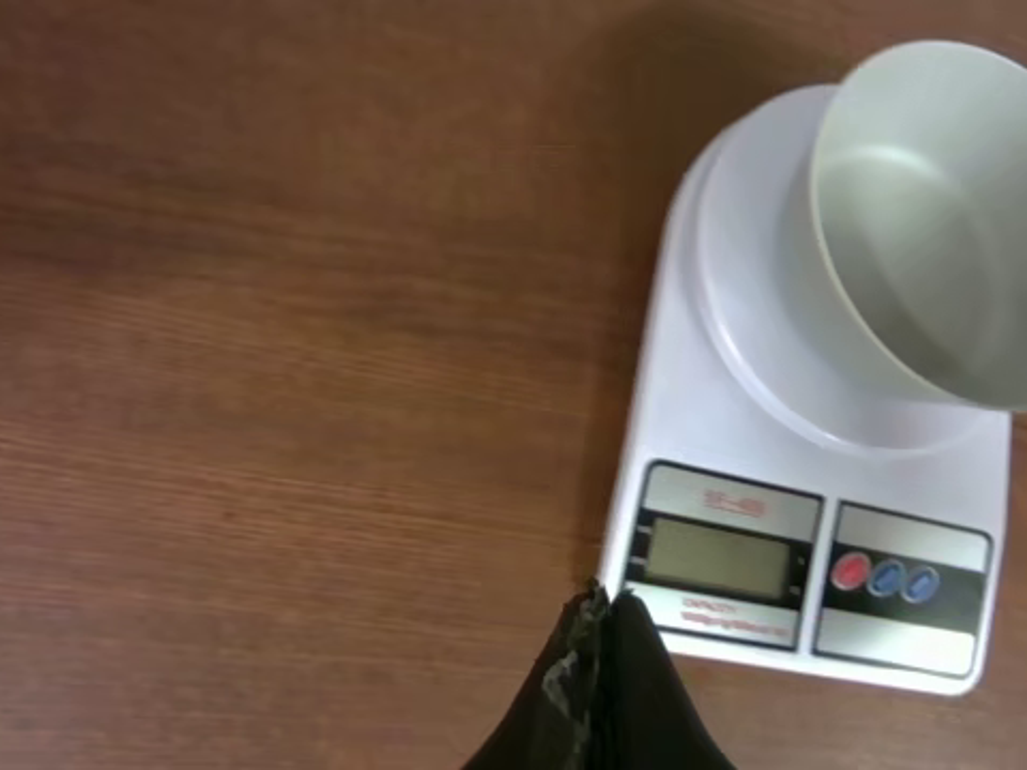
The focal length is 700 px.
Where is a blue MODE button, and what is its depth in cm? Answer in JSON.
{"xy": [925, 580], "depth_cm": 25.8}
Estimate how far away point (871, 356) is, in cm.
20.1
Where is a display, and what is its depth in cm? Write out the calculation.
Location: (707, 557)
Opposite edges: (712, 587), (724, 531)
Apparent span = sqrt((724 - 712)**2 + (587 - 531)**2) = 57 px
Physical span ~ 2.0 cm
Distance from the camera = focal length * physical span / apparent span = 700 * 2.0 / 57 = 24.6 cm
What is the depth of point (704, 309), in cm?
24.1
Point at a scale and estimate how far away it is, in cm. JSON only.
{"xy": [811, 510], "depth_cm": 25.0}
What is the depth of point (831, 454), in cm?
25.3
